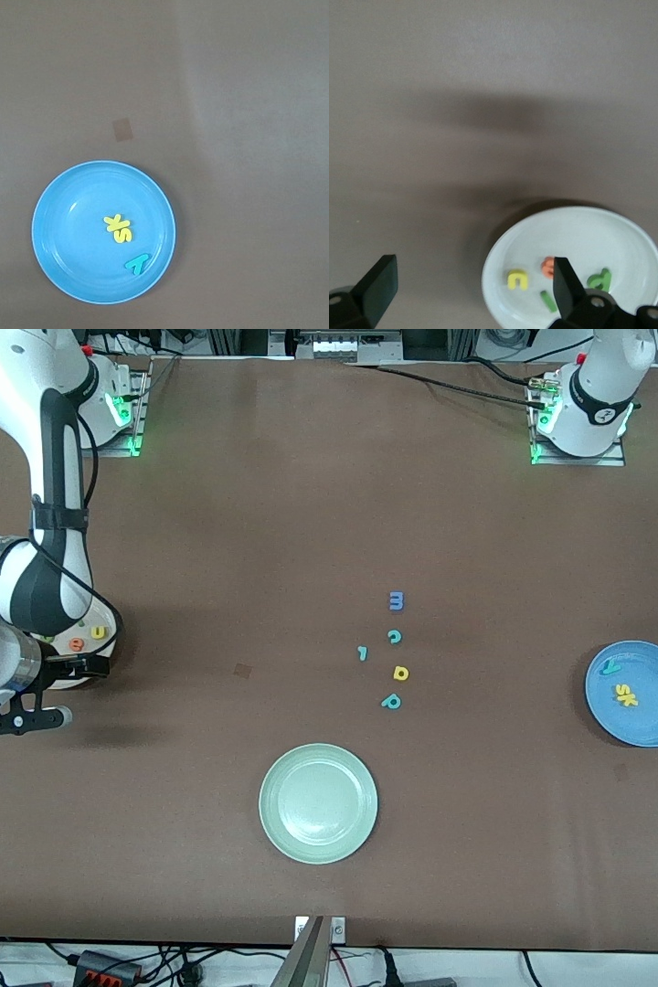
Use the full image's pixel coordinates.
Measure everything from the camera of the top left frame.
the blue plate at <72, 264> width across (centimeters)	20
